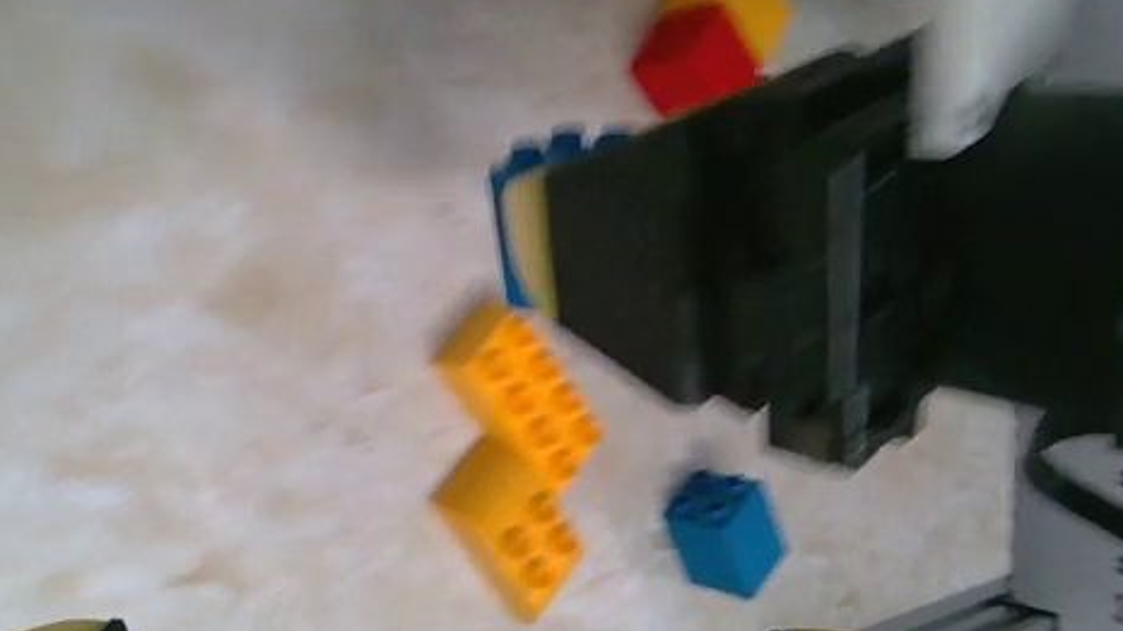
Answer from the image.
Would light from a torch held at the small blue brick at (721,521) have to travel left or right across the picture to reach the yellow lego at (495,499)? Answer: Left.
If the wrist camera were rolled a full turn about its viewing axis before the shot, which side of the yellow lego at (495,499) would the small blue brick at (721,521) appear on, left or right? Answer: Right.
